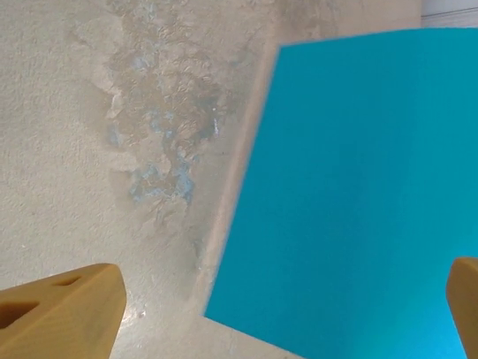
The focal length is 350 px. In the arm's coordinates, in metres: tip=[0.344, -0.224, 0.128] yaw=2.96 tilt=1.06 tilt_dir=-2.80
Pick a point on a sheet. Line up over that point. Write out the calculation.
Sheet: at (398, 195)
Where the gripper would land: (75, 222)
Error right in the picture ~ 0.122 m
Error up in the picture ~ 0.008 m
Picture right, in the arm's axes = (cos(yaw), sin(yaw)) = (cos(2.96), sin(2.96)) = (-0.984, 0.181)
Picture up, in the arm's axes = (-sin(yaw), cos(yaw)) = (-0.181, -0.984)
Move = error right * picture right + error up * picture up = 0.122 * (-0.984, 0.181) + 0.008 * (-0.181, -0.984) = (-0.121, 0.014) m
Target = tip + move = (0.344, -0.224) + (-0.121, 0.014) = (0.223, -0.210) m
Distance to move = sqrt((-0.121)**2 + 0.014**2) = 0.122 m
Lined up already (within 0.02 m)? 0.122 >= 0.02, so no
